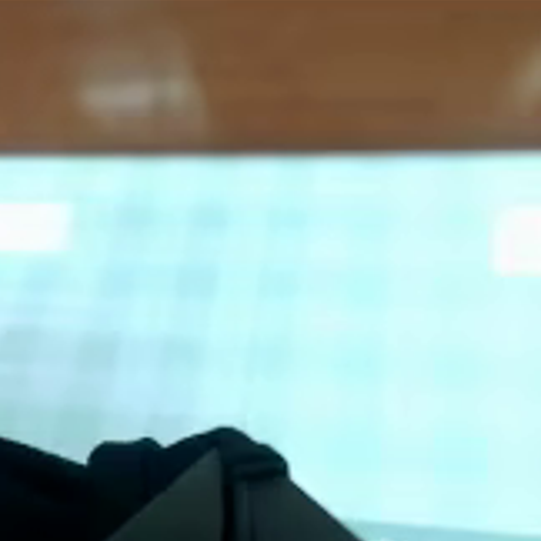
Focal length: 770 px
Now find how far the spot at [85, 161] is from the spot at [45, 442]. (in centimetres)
approx. 31.4 cm
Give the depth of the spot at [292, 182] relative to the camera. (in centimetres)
approx. 76.5 cm
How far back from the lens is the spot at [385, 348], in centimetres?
approx. 65.4 cm
